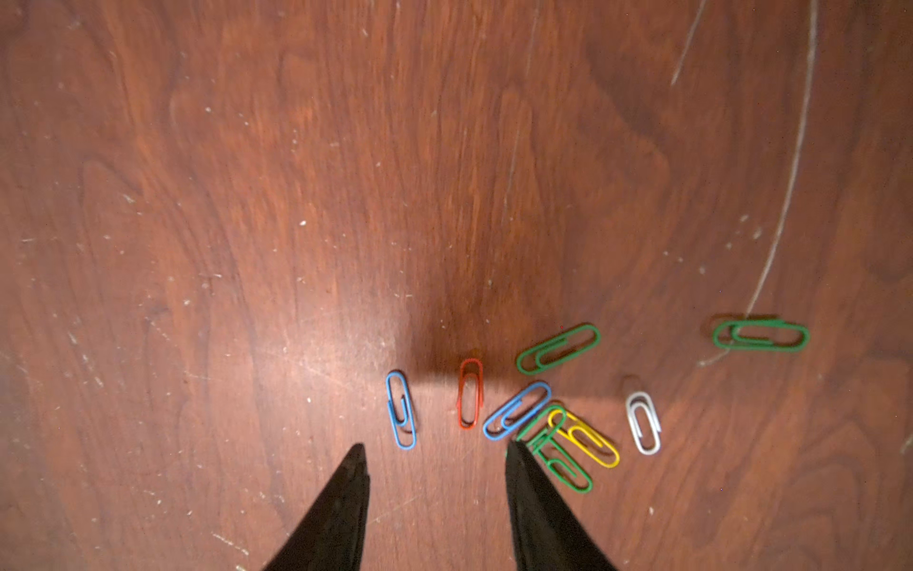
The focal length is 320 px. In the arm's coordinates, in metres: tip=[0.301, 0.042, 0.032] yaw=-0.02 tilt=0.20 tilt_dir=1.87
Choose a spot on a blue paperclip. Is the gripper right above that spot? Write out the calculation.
Blue paperclip: at (509, 425)
Spot straight below the gripper: (447, 409)
Error right in the picture: about 0.023 m
Error up in the picture: about -0.004 m
Picture right, in the arm's axes = (cos(yaw), sin(yaw)) = (cos(-0.02), sin(-0.02)) = (1.000, -0.020)
Picture up, in the arm's axes = (-sin(yaw), cos(yaw)) = (0.020, 1.000)
Move = error right * picture right + error up * picture up = 0.023 * (1.000, -0.020) + (-0.004) * (0.020, 1.000) = (0.023, -0.004) m
Goal = tip + move = (0.301, 0.042) + (0.023, -0.004) = (0.324, 0.038) m
Length of the move = sqrt(0.023^2 + (-0.004)^2) = 0.023 m
Lined up (within 0.02 m)? 0.023 >= 0.02, so no
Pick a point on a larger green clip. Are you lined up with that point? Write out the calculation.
Larger green clip: at (746, 343)
Spot straight below the gripper: (447, 409)
Error right in the picture: about 0.096 m
Error up in the picture: about 0.030 m
Picture right, in the arm's axes = (cos(yaw), sin(yaw)) = (cos(-0.02), sin(-0.02)) = (1.000, -0.020)
Picture up, in the arm's axes = (-sin(yaw), cos(yaw)) = (0.020, 1.000)
Move = error right * picture right + error up * picture up = 0.096 * (1.000, -0.020) + 0.030 * (0.020, 1.000) = (0.097, 0.028) m
Goal = tip + move = (0.301, 0.042) + (0.097, 0.028) = (0.398, 0.070) m
Length of the move = sqrt(0.097^2 + 0.028^2) = 0.101 m
Lined up (within 0.02 m)? 0.101 >= 0.02, so no
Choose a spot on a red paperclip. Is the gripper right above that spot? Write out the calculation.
Red paperclip: at (467, 361)
Spot straight below the gripper: (447, 409)
Error right in the picture: about 0.007 m
Error up in the picture: about 0.019 m
Picture right, in the arm's axes = (cos(yaw), sin(yaw)) = (cos(-0.02), sin(-0.02)) = (1.000, -0.020)
Picture up, in the arm's axes = (-sin(yaw), cos(yaw)) = (0.020, 1.000)
Move = error right * picture right + error up * picture up = 0.007 * (1.000, -0.020) + 0.019 * (0.020, 1.000) = (0.007, 0.019) m
Goal = tip + move = (0.301, 0.042) + (0.007, 0.019) = (0.308, 0.061) m
Length of the move = sqrt(0.007^2 + 0.019^2) = 0.02025 m
Lined up (within 0.02 m)? 0.02025 >= 0.02, so no
